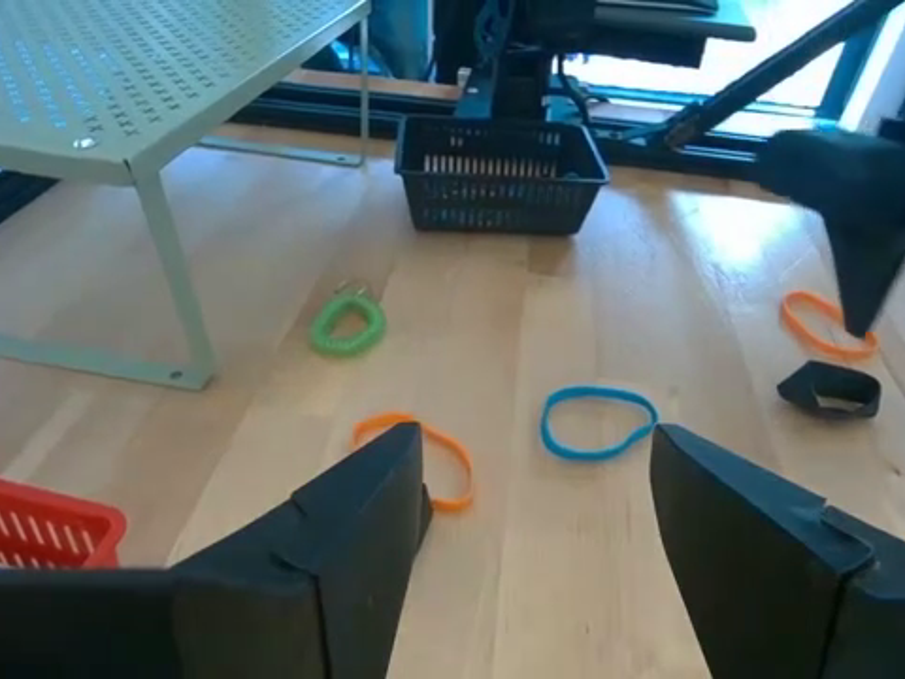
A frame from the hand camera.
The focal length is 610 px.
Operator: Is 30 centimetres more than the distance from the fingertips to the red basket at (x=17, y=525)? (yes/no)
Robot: yes
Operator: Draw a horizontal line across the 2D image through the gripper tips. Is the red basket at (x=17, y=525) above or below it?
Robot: Below.
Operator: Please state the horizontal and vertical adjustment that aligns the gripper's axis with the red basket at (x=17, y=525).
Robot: Left: 17.4 centimetres, down: 7.8 centimetres.
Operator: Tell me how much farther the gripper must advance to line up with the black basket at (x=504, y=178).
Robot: Roughly 34.9 centimetres.
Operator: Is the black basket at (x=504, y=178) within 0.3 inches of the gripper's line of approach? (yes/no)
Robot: no
